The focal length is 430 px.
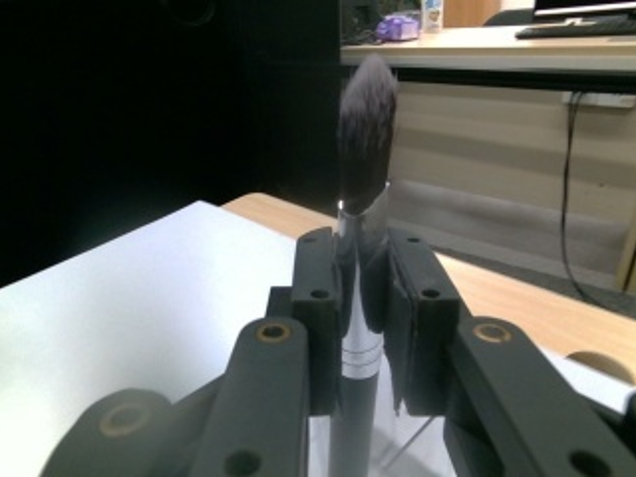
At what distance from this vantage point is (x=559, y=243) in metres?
1.468

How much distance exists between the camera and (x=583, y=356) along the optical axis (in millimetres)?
354

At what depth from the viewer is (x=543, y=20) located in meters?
1.210

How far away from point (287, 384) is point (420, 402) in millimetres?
32

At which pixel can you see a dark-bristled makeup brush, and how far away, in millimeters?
[362, 213], 83 millimeters

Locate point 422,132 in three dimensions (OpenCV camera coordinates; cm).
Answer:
(37.6, -38.3, 154.8)

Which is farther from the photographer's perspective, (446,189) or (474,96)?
(446,189)

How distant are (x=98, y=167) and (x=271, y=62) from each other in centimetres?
53.1

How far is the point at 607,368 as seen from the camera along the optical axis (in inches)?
13.43

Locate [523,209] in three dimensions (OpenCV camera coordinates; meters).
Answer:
(0.746, -0.105, 1.555)

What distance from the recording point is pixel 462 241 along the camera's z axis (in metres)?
1.756

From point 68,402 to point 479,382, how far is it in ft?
1.235

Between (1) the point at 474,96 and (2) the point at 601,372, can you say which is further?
(1) the point at 474,96

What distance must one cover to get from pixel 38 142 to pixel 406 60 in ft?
2.876

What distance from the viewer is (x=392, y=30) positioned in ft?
4.656

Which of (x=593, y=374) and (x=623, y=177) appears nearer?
(x=593, y=374)

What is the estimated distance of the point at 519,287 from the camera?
0.439 meters

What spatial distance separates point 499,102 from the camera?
132.3 centimetres
